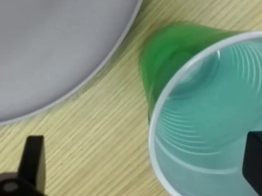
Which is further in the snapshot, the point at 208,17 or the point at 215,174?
the point at 208,17

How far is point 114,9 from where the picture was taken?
26.1 cm

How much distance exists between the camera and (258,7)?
0.279m

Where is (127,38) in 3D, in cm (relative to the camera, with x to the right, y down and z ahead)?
(-0.3, -4.3, 27.4)

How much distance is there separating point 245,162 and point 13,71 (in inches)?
6.81

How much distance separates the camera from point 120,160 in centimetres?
30.6

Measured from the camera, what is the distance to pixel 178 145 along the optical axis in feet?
0.762

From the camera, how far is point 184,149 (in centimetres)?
22.9

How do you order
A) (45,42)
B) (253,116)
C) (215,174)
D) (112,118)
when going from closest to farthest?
(215,174) → (253,116) → (45,42) → (112,118)

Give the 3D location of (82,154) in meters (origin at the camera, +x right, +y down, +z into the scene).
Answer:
(-0.039, 0.046, 0.300)

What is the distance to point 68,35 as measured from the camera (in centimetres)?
26.3

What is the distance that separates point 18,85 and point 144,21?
103 mm

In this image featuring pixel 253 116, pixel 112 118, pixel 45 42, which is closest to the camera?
pixel 253 116

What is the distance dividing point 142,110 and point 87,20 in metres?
0.082

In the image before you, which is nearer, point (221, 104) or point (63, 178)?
point (221, 104)

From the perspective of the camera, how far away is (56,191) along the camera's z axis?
30.9 cm

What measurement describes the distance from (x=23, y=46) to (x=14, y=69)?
0.75 inches

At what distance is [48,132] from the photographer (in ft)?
0.950

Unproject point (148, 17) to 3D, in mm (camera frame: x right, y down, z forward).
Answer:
(12, -57, 271)

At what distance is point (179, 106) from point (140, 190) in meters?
0.084

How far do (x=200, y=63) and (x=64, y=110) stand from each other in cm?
10.7

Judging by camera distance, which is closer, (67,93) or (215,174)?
(215,174)

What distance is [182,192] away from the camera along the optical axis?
0.584ft
